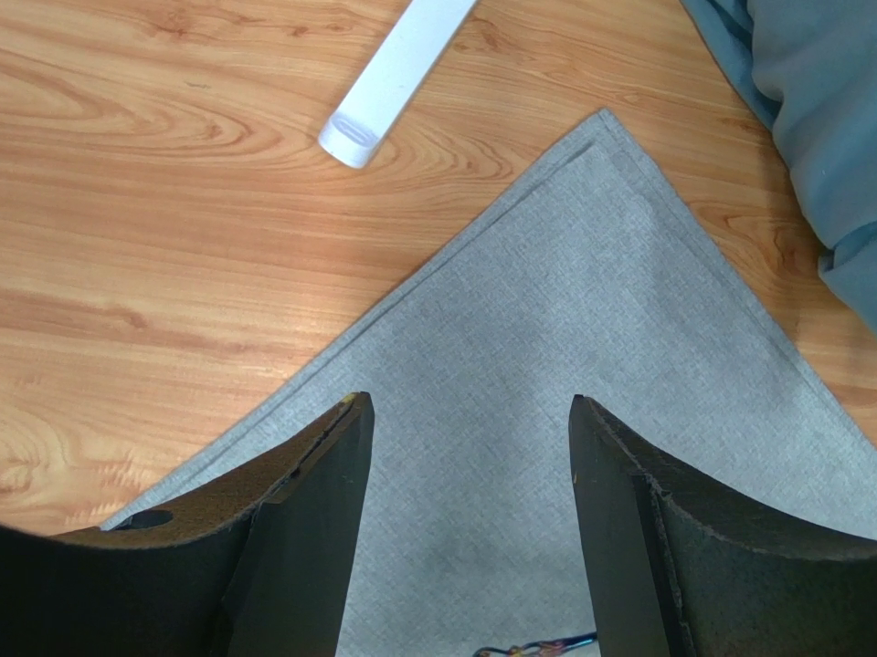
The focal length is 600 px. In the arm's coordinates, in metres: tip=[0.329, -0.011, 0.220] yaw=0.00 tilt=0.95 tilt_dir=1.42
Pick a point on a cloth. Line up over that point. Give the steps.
Cloth: at (585, 297)
Spot straight below the gripper: (399, 386)
Gap right in the image ≈ 0.117 m
Gap up in the image ≈ 0.057 m
Image right, in the arm's axes = (cos(yaw), sin(yaw)) = (cos(0.00), sin(0.00)) = (1.000, 0.000)
Image up, in the arm's axes = (-sin(yaw), cos(yaw)) = (0.000, 1.000)
Move = gap right × image right + gap up × image up = 0.117 × (1.000, 0.000) + 0.057 × (0.000, 1.000) = (0.117, 0.057) m
New position = tip + move = (0.329, -0.011) + (0.117, 0.057) = (0.446, 0.046) m
Distance to move = √(0.117² + 0.057²) = 0.130 m
Lined up before the move (within 0.02 m)? 0.130 ≥ 0.02, so no
